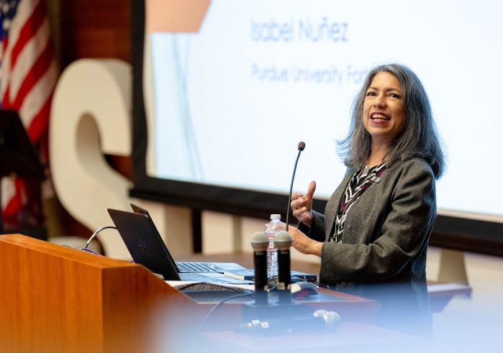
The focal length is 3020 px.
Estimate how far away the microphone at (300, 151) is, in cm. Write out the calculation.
Edge pixels: (303, 141), (285, 229)
Physical size across the view ≈ 27.0 cm
Size in the image = √((303 - 285)² + (229 - 141)²) = 90 px
Distance from the camera = focal length × physical size / size in the image = 3020 × 27.0 / 90 = 906.0 cm
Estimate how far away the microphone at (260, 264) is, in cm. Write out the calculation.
Edge pixels: (259, 232), (259, 305)
Physical size across the view ≈ 20.9 cm
Size in the image = 305 - 232 = 73 px
Distance from the camera = focal length × physical size / size in the image = 3020 × 20.9 / 73 = 864.6 cm
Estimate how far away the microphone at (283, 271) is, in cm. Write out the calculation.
Edge pixels: (282, 231), (282, 304)
Physical size across the view ≈ 20.8 cm
Size in the image = 304 - 231 = 73 px
Distance from the camera = focal length × physical size / size in the image = 3020 × 20.8 / 73 = 860.5 cm
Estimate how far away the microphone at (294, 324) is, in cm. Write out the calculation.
Edge pixels: (235, 328), (341, 320)
Physical size across the view ≈ 30.4 cm
Size in the image = √((341 - 235)² + (328 - 320)²) = 106 px
Distance from the camera = focal length × physical size / size in the image = 3020 × 30.4 / 106 = 866.1 cm
